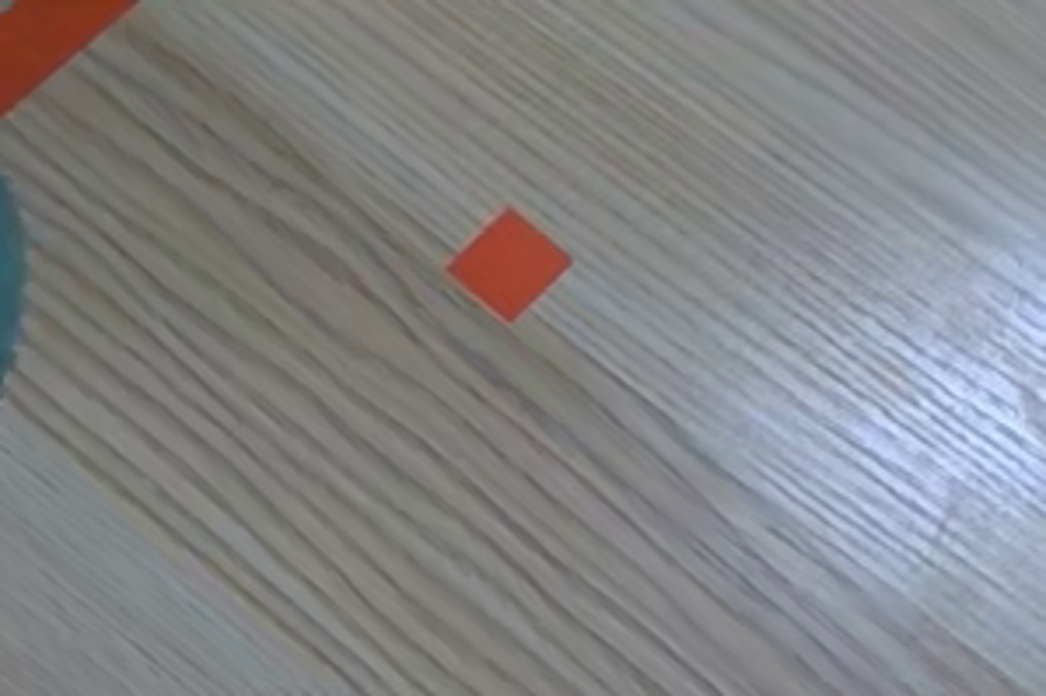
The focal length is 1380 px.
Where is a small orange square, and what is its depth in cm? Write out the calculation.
Location: (509, 264)
Edge pixels: (479, 234), (541, 296)
Size in pixels = √((541 − 479)² + (296 − 234)²) = 88 px
Real size ≈ 1.9 cm
Distance = focal length × real size / size in pixels = 1380 × 1.9 / 88 = 29.8 cm
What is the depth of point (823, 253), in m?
0.312
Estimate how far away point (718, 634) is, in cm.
27.4
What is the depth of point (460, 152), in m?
0.309
